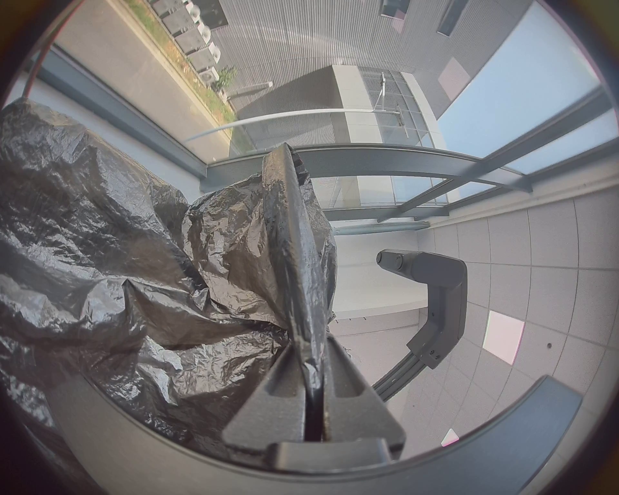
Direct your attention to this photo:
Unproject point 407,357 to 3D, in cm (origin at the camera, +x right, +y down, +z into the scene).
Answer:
(17.2, 19.2, 23.5)

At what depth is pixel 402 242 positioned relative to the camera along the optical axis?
3.058m

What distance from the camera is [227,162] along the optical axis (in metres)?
0.818

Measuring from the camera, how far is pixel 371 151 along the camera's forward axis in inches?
31.43

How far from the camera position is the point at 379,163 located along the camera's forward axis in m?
0.815

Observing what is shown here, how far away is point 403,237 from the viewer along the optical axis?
3065 millimetres

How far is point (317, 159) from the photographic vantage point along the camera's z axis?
81.1 cm

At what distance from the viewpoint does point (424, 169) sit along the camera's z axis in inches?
32.39

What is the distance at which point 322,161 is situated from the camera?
813 mm

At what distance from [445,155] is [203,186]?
1471 millimetres

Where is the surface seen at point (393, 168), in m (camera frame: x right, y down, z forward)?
(0.472, -0.446, 0.821)

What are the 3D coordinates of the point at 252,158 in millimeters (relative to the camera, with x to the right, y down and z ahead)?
(-308, -492, 828)

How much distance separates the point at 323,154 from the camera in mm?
804
